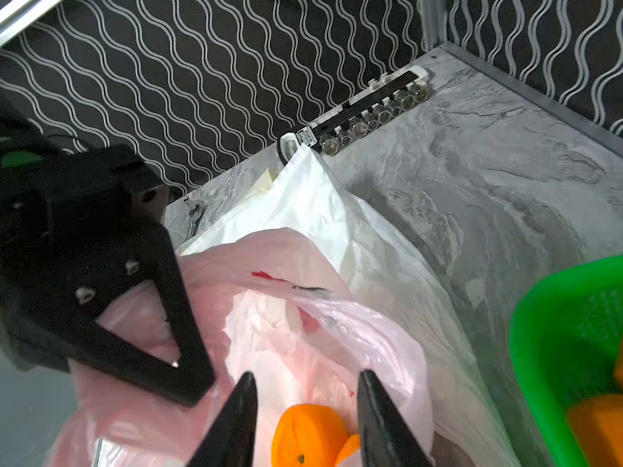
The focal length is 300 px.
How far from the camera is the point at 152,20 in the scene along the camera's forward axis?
0.515m

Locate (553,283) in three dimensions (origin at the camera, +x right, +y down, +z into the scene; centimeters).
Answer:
(18.5, 3.5, 22.8)

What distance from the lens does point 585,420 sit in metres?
0.207

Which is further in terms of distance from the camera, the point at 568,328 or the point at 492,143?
the point at 492,143

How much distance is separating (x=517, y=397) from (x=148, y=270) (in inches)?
12.79

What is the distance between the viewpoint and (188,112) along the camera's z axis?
640 mm

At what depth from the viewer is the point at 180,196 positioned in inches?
30.62

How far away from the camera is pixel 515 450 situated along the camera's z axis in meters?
0.262

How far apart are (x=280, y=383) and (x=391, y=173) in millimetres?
329

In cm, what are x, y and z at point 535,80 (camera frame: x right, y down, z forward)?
(36.4, -23.2, 47.3)

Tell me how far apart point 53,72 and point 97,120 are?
3.89 inches

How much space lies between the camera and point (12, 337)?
0.394 feet

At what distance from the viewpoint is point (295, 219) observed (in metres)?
0.424

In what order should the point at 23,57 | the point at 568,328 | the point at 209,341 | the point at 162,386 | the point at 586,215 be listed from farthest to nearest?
the point at 23,57 → the point at 586,215 → the point at 568,328 → the point at 209,341 → the point at 162,386

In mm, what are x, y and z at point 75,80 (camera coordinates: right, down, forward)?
(-449, -273, 544)

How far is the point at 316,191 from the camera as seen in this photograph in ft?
1.336

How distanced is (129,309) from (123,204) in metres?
0.045

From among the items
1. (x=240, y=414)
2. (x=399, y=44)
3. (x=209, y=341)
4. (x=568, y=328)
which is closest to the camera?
(x=240, y=414)

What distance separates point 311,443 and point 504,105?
505 mm

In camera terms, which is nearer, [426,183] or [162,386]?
[162,386]

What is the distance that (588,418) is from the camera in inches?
8.12

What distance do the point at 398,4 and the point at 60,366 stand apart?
75.8 centimetres

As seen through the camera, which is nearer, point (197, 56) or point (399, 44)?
point (197, 56)
